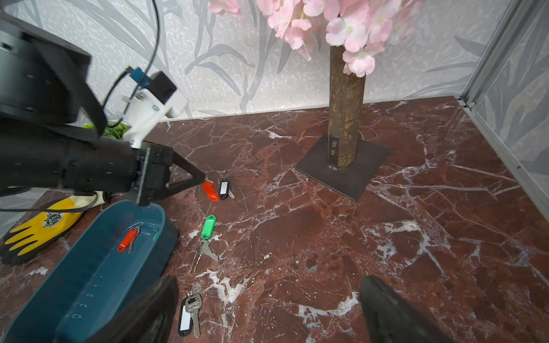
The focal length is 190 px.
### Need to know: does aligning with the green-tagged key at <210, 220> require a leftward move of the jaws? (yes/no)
Yes.

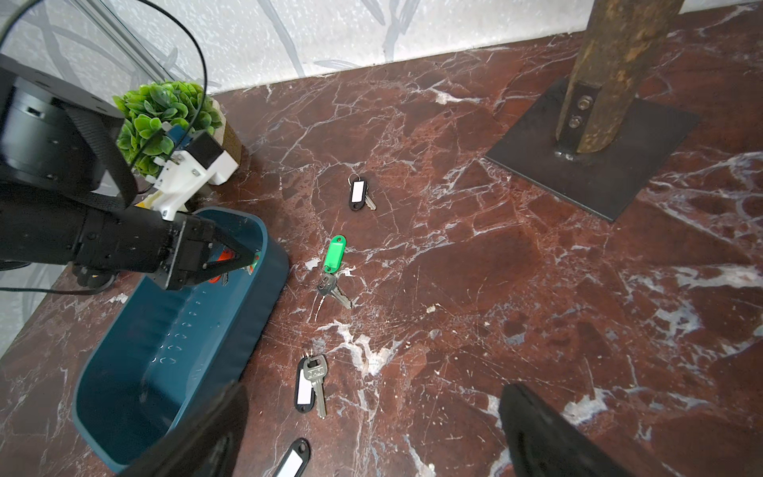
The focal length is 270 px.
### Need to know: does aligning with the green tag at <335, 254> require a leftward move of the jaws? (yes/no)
Yes.

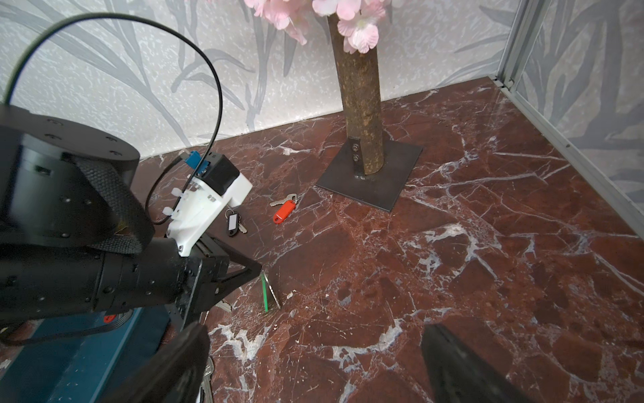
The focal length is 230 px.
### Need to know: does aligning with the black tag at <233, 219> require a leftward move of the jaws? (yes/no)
Yes.

